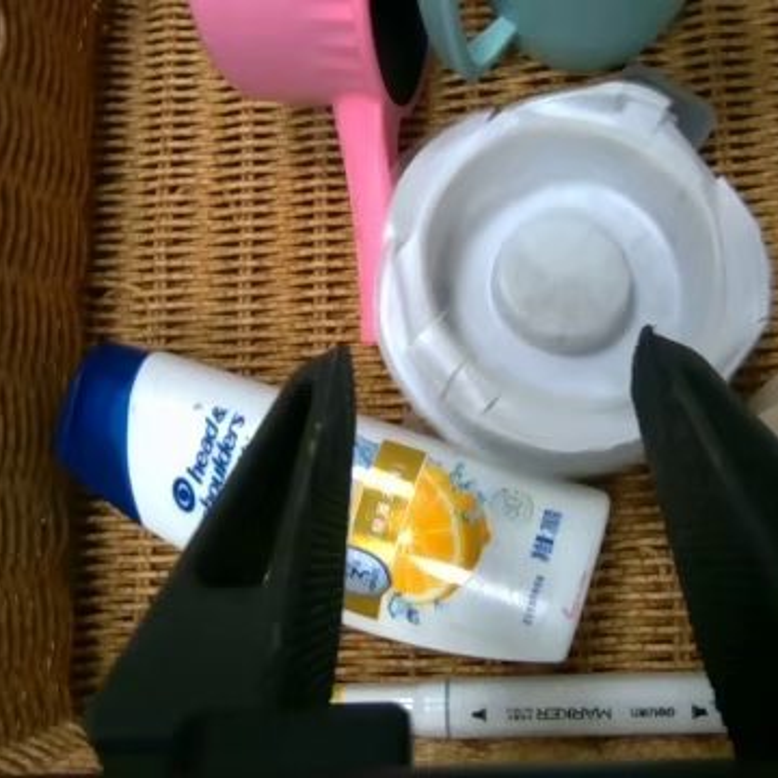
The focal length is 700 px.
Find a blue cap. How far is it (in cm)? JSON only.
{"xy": [91, 433], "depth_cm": 21.3}
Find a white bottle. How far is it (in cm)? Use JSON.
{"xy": [476, 537], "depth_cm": 19.0}
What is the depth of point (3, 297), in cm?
21.0
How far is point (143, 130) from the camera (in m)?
0.261
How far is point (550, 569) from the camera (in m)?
0.187
